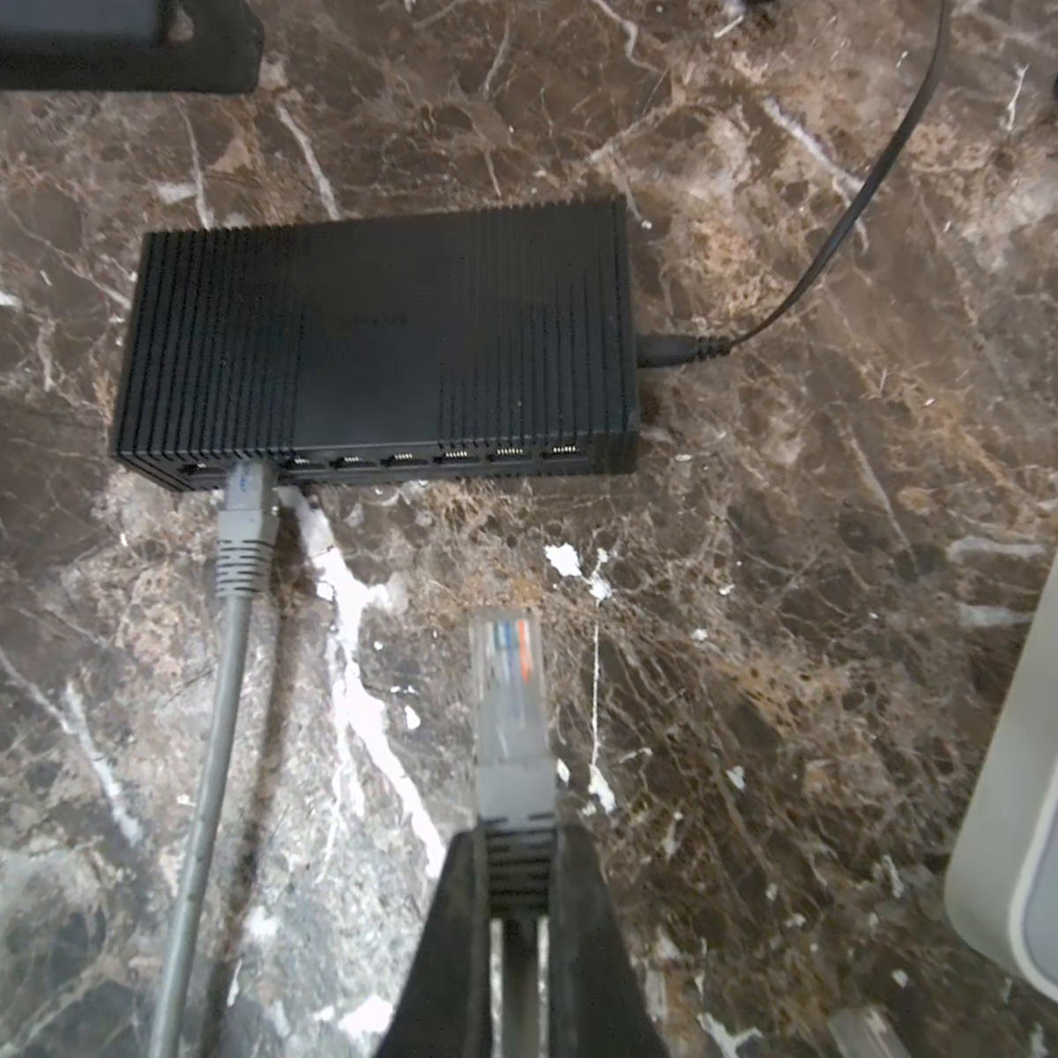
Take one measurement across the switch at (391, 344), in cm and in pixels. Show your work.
Actual size ≈ 13.8 cm
Edge pixels: (125, 356), (635, 334)
Apparent size = √((635 - 125)² + (356 - 334)²) = 510 px
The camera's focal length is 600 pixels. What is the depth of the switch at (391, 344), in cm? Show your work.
Distance = focal length · actual size / apparent size = 600 · 13.8 / 510 = 16.2 cm
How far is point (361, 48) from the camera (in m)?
0.22
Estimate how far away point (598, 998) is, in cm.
6.1
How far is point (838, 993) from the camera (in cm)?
13.6
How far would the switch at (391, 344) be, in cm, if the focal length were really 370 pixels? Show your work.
Distance = focal length · actual size / apparent size = 370 · 13.8 / 510 = 10.0 cm
